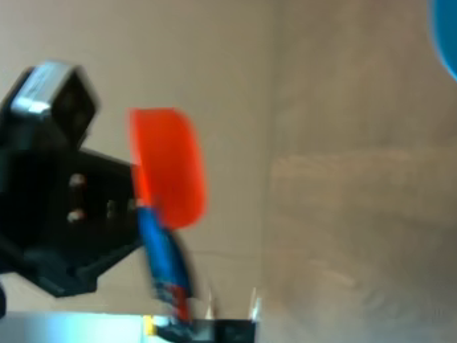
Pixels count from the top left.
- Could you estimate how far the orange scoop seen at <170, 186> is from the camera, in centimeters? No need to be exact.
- 19 cm
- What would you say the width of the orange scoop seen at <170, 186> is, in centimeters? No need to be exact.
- 3 cm
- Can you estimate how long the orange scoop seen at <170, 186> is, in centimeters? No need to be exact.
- 6 cm
